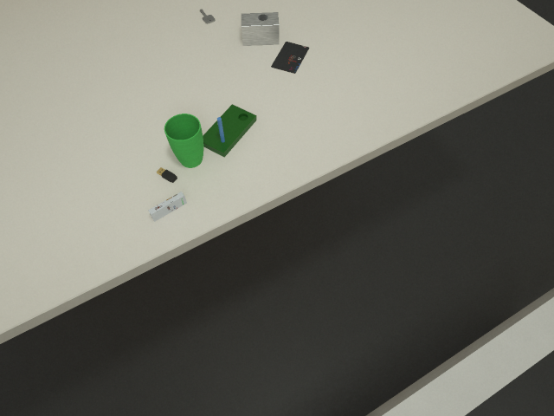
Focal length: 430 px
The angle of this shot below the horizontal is 59°.
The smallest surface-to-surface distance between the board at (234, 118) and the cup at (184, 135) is 1.1 cm.
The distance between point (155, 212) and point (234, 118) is 23.5 cm.
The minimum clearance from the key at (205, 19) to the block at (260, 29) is 7.6 cm.
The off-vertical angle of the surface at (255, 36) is 0°.
